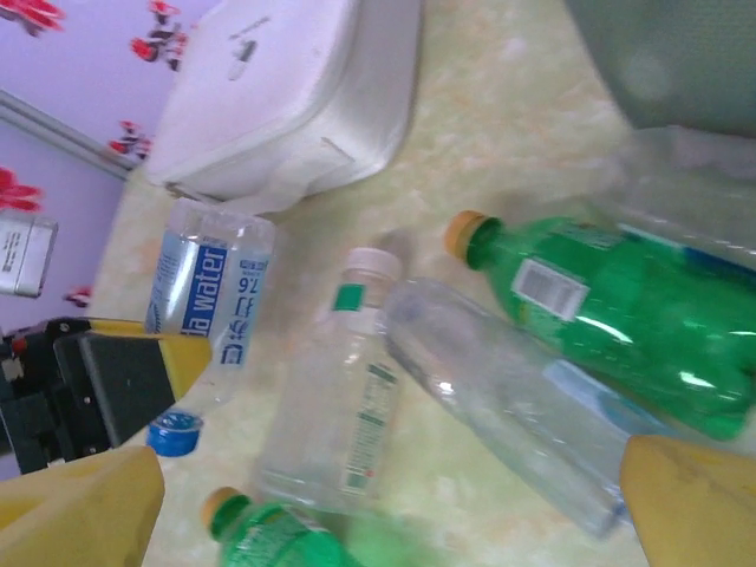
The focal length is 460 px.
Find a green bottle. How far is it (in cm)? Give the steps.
Pixel: (614, 320)
Edge pixels: (579, 362), (638, 240)
Apparent size = √((638 - 579)² + (362 - 240)²) = 136 px
Physical size ≈ 5.8 cm
Distance from the camera = focal length · physical size / apparent size = 460 · 5.8 / 136 = 19.6 cm
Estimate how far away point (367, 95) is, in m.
0.34
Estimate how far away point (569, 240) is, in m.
0.21
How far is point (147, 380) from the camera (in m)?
0.22
